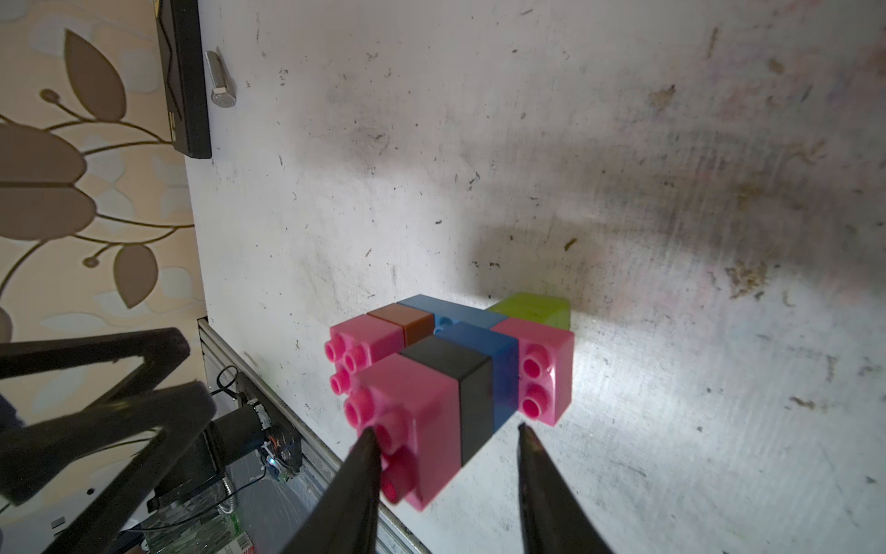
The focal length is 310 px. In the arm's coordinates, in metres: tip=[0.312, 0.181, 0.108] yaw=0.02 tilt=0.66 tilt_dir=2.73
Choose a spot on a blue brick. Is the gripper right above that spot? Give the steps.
Blue brick: pixel (484, 341)
Going straight down, the gripper lands at: (452, 446)
Offset right in the image ≈ -0.009 m, after correcting for the viewing angle (in raw pixels, the point is right of the landing spot)
Offset up in the image ≈ 0.017 m
Image right, in the arm's axes = (cos(yaw), sin(yaw)) = (cos(0.02), sin(0.02)) = (1.000, 0.020)
Image up, in the arm's axes = (-sin(yaw), cos(yaw)) = (-0.020, 1.000)
Move = offset right × image right + offset up × image up = -0.009 × (1.000, 0.020) + 0.017 × (-0.020, 1.000) = (-0.009, 0.017) m
Target = tip + move = (0.312, 0.181) + (-0.009, 0.017) = (0.303, 0.198) m
Length of the move = √((-0.009)² + 0.017²) = 0.019 m
Lined up (within 0.02 m)? 0.019 < 0.02, so yes
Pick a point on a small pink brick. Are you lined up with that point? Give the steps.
Small pink brick: pixel (364, 339)
Going straight down, the gripper lands at: (452, 446)
Offset right in the image ≈ -0.058 m
Offset up in the image ≈ 0.012 m
Image right, in the arm's axes = (cos(yaw), sin(yaw)) = (cos(0.02), sin(0.02)) = (1.000, 0.020)
Image up, in the arm's axes = (-sin(yaw), cos(yaw)) = (-0.020, 1.000)
Move = offset right × image right + offset up × image up = -0.058 × (1.000, 0.020) + 0.012 × (-0.020, 1.000) = (-0.058, 0.011) m
Target = tip + move = (0.312, 0.181) + (-0.058, 0.011) = (0.254, 0.192) m
Length of the move = √((-0.058)² + 0.011²) = 0.059 m
Lined up (within 0.02 m)? 0.059 ≥ 0.02, so no
